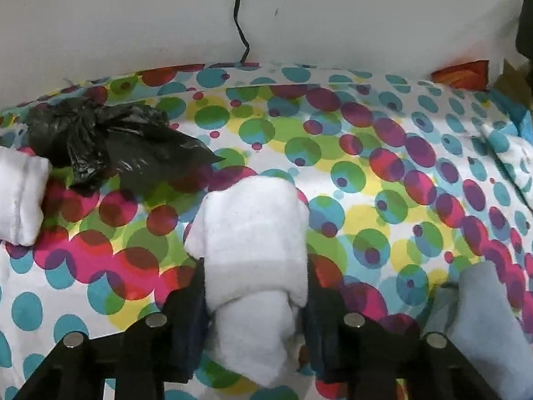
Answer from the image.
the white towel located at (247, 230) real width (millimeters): 36
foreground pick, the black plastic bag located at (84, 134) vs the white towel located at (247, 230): white towel
